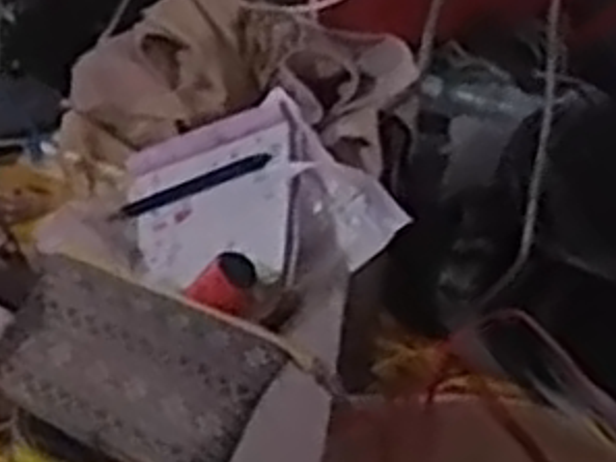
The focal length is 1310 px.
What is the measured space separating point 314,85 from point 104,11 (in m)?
0.297

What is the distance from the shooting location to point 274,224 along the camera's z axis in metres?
0.817

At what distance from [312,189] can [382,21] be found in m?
0.318

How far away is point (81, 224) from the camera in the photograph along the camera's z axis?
0.902m

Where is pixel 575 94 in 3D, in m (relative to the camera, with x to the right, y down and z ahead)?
(0.236, -0.122, 1.176)

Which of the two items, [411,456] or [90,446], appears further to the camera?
[411,456]

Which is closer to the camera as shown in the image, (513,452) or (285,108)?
(285,108)

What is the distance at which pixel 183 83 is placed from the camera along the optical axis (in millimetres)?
1029

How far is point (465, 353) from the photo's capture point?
1.073m

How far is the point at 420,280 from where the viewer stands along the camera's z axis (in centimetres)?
110.4

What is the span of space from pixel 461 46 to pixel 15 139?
0.429 meters

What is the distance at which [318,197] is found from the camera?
2.803ft

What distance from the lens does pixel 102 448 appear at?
70.9 cm

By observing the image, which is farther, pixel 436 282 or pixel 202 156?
pixel 436 282

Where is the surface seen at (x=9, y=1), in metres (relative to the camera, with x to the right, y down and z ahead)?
(-0.250, -0.193, 1.081)

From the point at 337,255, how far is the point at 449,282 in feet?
0.911

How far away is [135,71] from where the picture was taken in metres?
1.041

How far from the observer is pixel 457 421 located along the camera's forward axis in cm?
103.7

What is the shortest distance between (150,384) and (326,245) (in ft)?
0.673

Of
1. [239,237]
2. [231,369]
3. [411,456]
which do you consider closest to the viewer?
[231,369]

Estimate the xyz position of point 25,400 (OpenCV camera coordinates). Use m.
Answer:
(-0.157, 0.095, 0.731)

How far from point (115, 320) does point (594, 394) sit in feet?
1.461

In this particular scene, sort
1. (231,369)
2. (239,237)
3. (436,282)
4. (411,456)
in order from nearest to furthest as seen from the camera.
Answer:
(231,369), (239,237), (411,456), (436,282)
